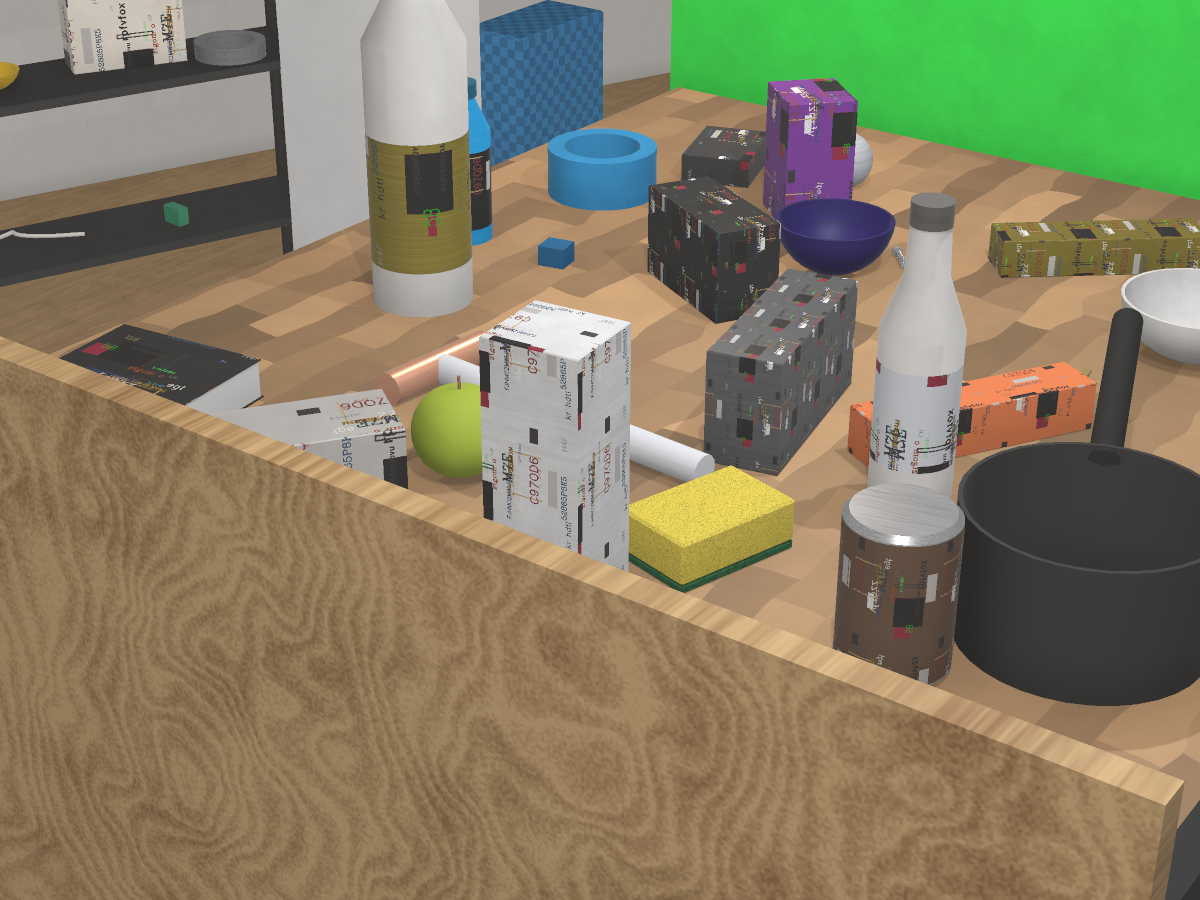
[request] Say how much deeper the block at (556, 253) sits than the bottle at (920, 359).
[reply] 0.47 m.
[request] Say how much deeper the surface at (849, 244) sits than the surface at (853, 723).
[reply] 0.91 m.
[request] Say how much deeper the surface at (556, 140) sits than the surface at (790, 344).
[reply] 0.54 m.
